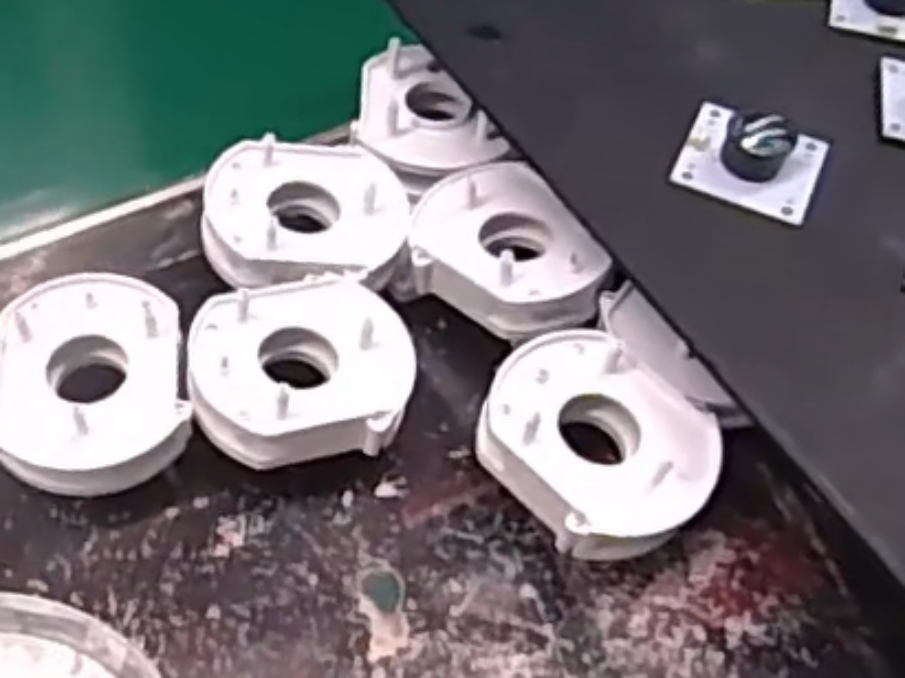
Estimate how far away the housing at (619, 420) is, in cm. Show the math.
Opposite edges: (498, 368), (690, 522)
Physical span ≈ 7.6 cm
Apparent span = √((690 − 498)² + (522 − 368)²) = 246 px
Focal length ≈ 1250 px
Depth = focal length × physical span / apparent span = 1250 × 7.6 / 246 = 38.6 cm
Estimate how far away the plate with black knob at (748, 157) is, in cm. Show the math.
Opposite edges: (684, 138), (817, 183)
Physical span ≈ 4.7 cm
Apparent span = √((817 − 684)² + (183 − 138)²) = 140 px
Depth = focal length × physical span / apparent span = 1250 × 4.7 / 140 = 42.0 cm
